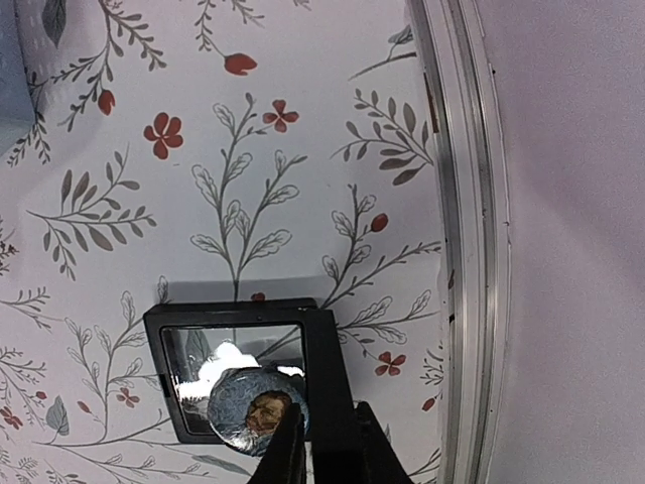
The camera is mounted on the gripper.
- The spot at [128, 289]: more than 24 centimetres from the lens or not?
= no
